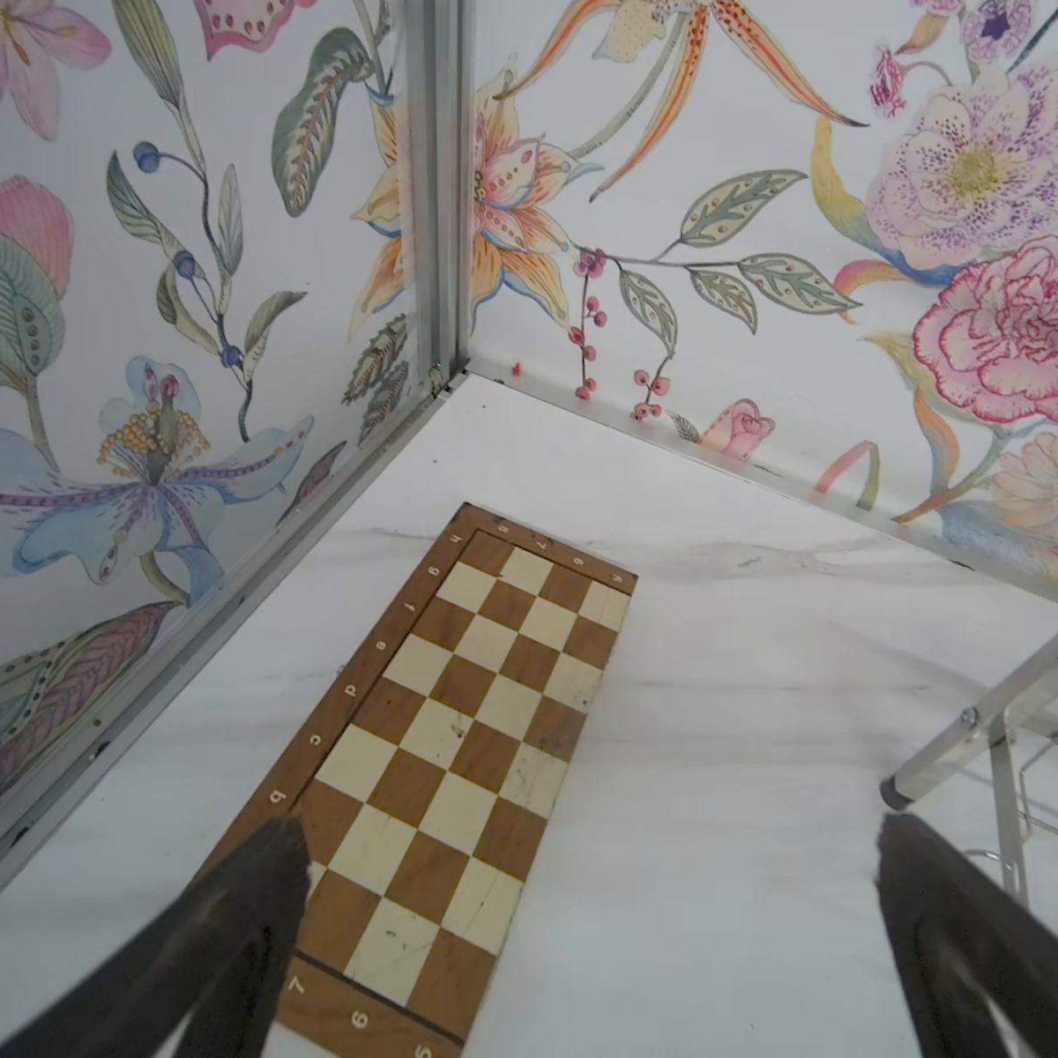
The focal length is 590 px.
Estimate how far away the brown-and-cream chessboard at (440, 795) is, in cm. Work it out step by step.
Real span ≈ 11.8 cm
Edges: (296, 736), (540, 836)
Apparent span = √((540 − 296)² + (836 − 736)²) = 264 px
Depth = focal length × real span / apparent span = 590 × 11.8 / 264 = 26.4 cm
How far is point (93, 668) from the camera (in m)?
0.340
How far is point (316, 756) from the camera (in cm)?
26.5
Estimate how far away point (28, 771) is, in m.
0.319
